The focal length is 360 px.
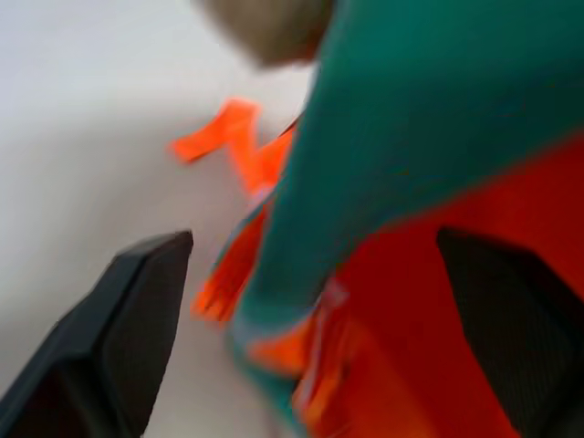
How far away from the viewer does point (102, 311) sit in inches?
2.41

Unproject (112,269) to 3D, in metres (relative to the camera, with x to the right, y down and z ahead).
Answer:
(-0.035, 0.010, 0.072)

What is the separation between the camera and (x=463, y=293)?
9.0cm

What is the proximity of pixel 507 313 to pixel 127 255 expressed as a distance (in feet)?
0.26

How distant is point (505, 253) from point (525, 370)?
2.3 centimetres

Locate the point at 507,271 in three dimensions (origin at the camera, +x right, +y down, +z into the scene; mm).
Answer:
(44, 11, 72)

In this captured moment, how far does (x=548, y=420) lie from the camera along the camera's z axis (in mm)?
65

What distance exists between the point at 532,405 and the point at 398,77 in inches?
2.55

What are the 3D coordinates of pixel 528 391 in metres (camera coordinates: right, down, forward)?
(0.046, 0.033, 0.068)

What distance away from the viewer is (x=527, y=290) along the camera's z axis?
66mm

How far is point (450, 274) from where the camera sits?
0.317ft

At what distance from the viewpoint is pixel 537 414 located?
0.07 meters

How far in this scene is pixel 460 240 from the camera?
90 mm

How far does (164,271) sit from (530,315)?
7.4 centimetres

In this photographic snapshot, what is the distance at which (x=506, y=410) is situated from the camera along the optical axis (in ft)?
0.24

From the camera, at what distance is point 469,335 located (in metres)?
0.09

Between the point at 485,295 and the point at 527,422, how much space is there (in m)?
0.03

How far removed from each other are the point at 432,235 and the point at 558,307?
29 mm
